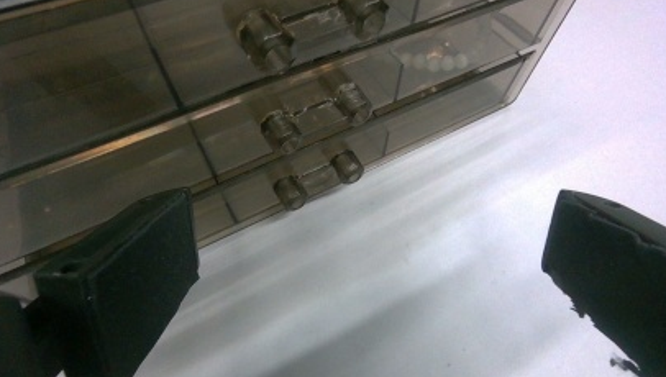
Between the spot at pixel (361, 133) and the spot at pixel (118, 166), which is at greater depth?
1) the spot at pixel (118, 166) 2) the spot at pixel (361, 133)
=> 2) the spot at pixel (361, 133)
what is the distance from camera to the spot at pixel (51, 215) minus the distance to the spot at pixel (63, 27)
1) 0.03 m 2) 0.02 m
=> 1) 0.03 m
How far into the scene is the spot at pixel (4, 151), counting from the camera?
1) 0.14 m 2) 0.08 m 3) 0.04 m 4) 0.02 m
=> 2) 0.08 m
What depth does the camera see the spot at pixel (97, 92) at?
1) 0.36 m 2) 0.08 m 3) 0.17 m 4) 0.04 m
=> 2) 0.08 m
